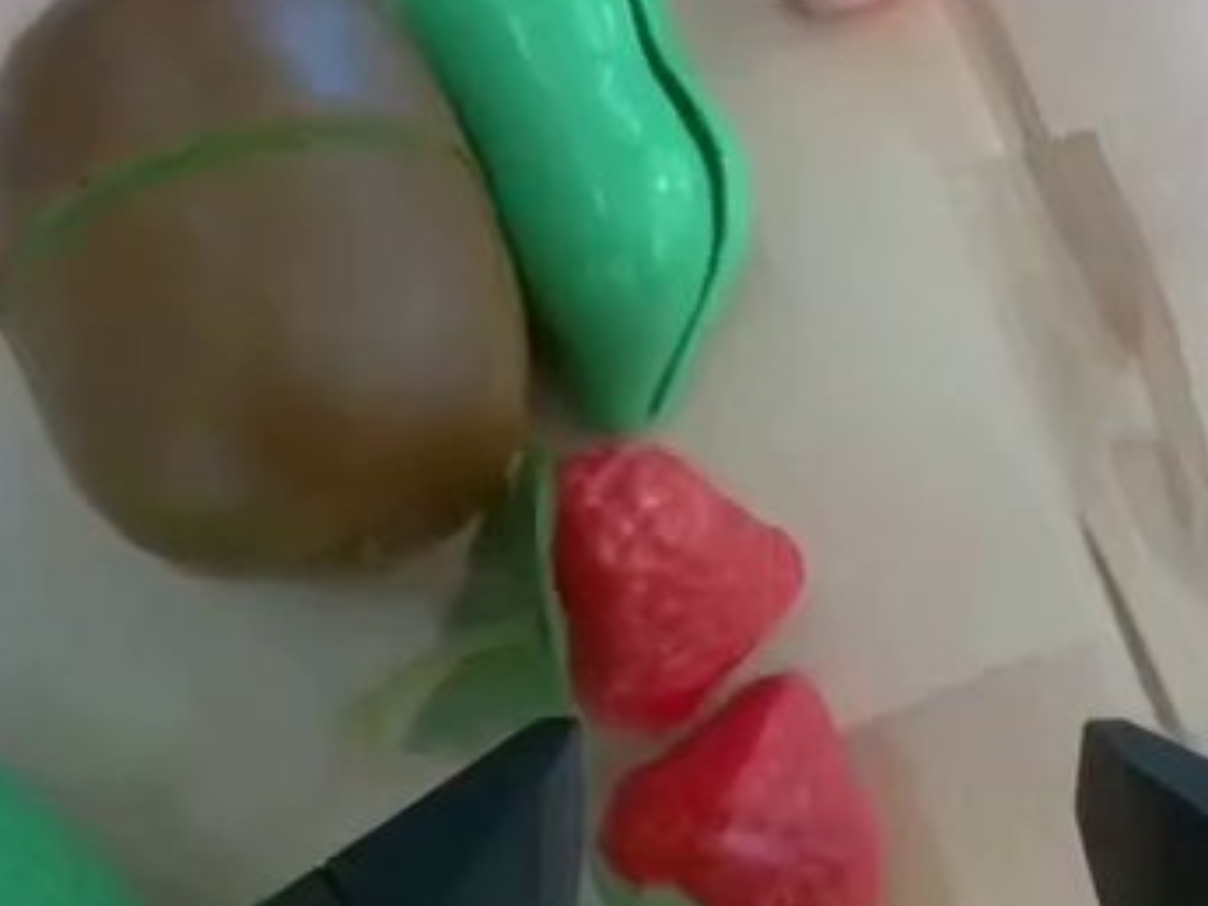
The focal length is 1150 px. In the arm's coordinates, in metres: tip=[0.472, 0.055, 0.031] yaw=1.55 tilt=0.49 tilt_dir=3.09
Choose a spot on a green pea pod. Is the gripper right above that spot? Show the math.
Green pea pod: at (537, 19)
Where the gripper would land: (845, 759)
Gap right in the picture ≈ -0.034 m
Gap up in the picture ≈ 0.079 m
Picture right, in the arm's axes = (cos(yaw), sin(yaw)) = (cos(1.55), sin(1.55)) = (0.021, 1.000)
Picture up, in the arm's axes = (-sin(yaw), cos(yaw)) = (-1.000, 0.021)
Move = gap right × picture right + gap up × picture up = -0.034 × (0.021, 1.000) + 0.079 × (-1.000, 0.021) = (-0.080, -0.032) m
Target = tip + move = (0.472, 0.055) + (-0.080, -0.032) = (0.392, 0.023) m
Length of the move = √((-0.080)² + (-0.032)²) = 0.086 m
Lined up (within 0.02 m)? 0.086 ≥ 0.02, so no
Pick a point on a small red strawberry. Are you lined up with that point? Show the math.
Small red strawberry: at (740, 820)
Where the gripper would land: (845, 759)
Gap right in the picture ≈ -0.012 m
Gap up in the picture ≈ -0.006 m
Picture right, in the arm's axes = (cos(yaw), sin(yaw)) = (cos(1.55), sin(1.55)) = (0.021, 1.000)
Picture up, in the arm's axes = (-sin(yaw), cos(yaw)) = (-1.000, 0.021)
Move = gap right × picture right + gap up × picture up = -0.012 × (0.021, 1.000) + (-0.006) × (-1.000, 0.021) = (0.006, -0.012) m
Target = tip + move = (0.472, 0.055) + (0.006, -0.012) = (0.478, 0.043) m
Length of the move = √(0.006² + (-0.012)²) = 0.013 m
Lined up (within 0.02 m)? 0.013 < 0.02, so yes
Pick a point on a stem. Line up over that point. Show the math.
Stem: at (383, 711)
Where the gripper would land: (845, 759)
Gap right in the picture ≈ -0.055 m
Gap up in the picture ≈ 0.005 m
Picture right, in the arm's axes = (cos(yaw), sin(yaw)) = (cos(1.55), sin(1.55)) = (0.021, 1.000)
Picture up, in the arm's axes = (-sin(yaw), cos(yaw)) = (-1.000, 0.021)
Move = gap right × picture right + gap up × picture up = -0.055 × (0.021, 1.000) + 0.005 × (-1.000, 0.021) = (-0.006, -0.055) m
Target = tip + move = (0.472, 0.055) + (-0.006, -0.055) = (0.466, 0.000) m
Length of the move = √((-0.006)² + (-0.055)²) = 0.055 m
Lined up before moving (within 0.02 m)? 0.055 ≥ 0.02, so no
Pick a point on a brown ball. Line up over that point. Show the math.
Brown ball: at (250, 264)
Where the gripper would land: (845, 759)
Gap right in the picture ≈ -0.055 m
Gap up in the picture ≈ 0.044 m
Picture right, in the arm's axes = (cos(yaw), sin(yaw)) = (cos(1.55), sin(1.55)) = (0.021, 1.000)
Picture up, in the arm's axes = (-sin(yaw), cos(yaw)) = (-1.000, 0.021)
Move = gap right × picture right + gap up × picture up = -0.055 × (0.021, 1.000) + 0.044 × (-1.000, 0.021) = (-0.045, -0.054) m
Target = tip + move = (0.472, 0.055) + (-0.045, -0.054) = (0.427, 0.001) m
Length of the move = √((-0.045)² + (-0.054)²) = 0.070 m
Lined up before moving (within 0.02 m)? 0.070 ≥ 0.02, so no
